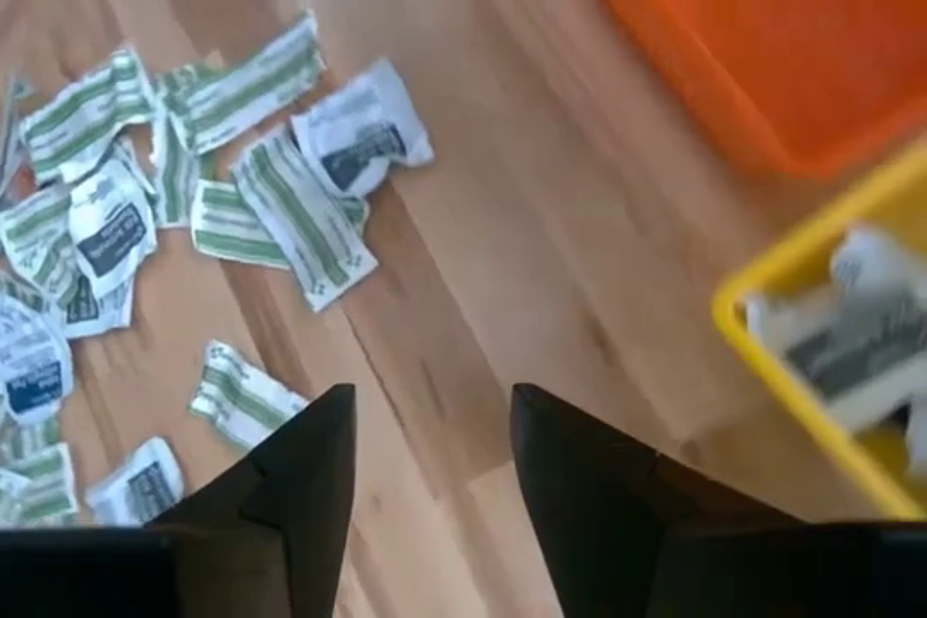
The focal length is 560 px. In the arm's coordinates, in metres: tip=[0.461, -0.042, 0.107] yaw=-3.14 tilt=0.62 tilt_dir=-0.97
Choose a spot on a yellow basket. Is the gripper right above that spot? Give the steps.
Yellow basket: pixel (898, 181)
Going straight down, the gripper lands at: (523, 395)
Offset right in the picture: about 0.096 m
Offset up in the picture: about 0.052 m
Picture right, in the arm's axes = (cos(yaw), sin(yaw)) = (cos(-3.14), sin(-3.14)) = (-1.000, -0.002)
Picture up, in the arm's axes = (-sin(yaw), cos(yaw)) = (0.002, -1.000)
Move = offset right * picture right + offset up * picture up = 0.096 * (-1.000, -0.002) + 0.052 * (0.002, -1.000) = (-0.096, -0.052) m
Target = tip + move = (0.461, -0.042) + (-0.096, -0.052) = (0.365, -0.094) m
Length of the move = sqrt((-0.096)^2 + (-0.052)^2) = 0.109 m
Lined up (within 0.02 m)? 0.109 >= 0.02, so no
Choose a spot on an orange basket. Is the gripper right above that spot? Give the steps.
Orange basket: pixel (795, 74)
Going straight down, the gripper lands at: (523, 395)
Offset right in the picture: about 0.094 m
Offset up in the picture: about 0.108 m
Picture right, in the arm's axes = (cos(yaw), sin(yaw)) = (cos(-3.14), sin(-3.14)) = (-1.000, -0.002)
Picture up, in the arm's axes = (-sin(yaw), cos(yaw)) = (0.002, -1.000)
Move = offset right * picture right + offset up * picture up = 0.094 * (-1.000, -0.002) + 0.108 * (0.002, -1.000) = (-0.094, -0.108) m
Target = tip + move = (0.461, -0.042) + (-0.094, -0.108) = (0.367, -0.150) m
Length of the move = sqrt((-0.094)^2 + (-0.108)^2) = 0.143 m
Lined up (within 0.02 m)? 0.143 >= 0.02, so no
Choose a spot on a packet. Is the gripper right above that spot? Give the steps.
Packet: pixel (361, 131)
Going straight down, the gripper lands at: (523, 395)
Offset right in the picture: about -0.063 m
Offset up in the picture: about 0.112 m
Picture right, in the arm's axes = (cos(yaw), sin(yaw)) = (cos(-3.14), sin(-3.14)) = (-1.000, -0.002)
Picture up, in the arm's axes = (-sin(yaw), cos(yaw)) = (0.002, -1.000)
Move = offset right * picture right + offset up * picture up = -0.063 * (-1.000, -0.002) + 0.112 * (0.002, -1.000) = (0.063, -0.112) m
Target = tip + move = (0.461, -0.042) + (0.063, -0.112) = (0.524, -0.154) m
Length of the move = sqrt(0.063^2 + (-0.112)^2) = 0.129 m
Lined up (within 0.02 m)? 0.129 >= 0.02, so no
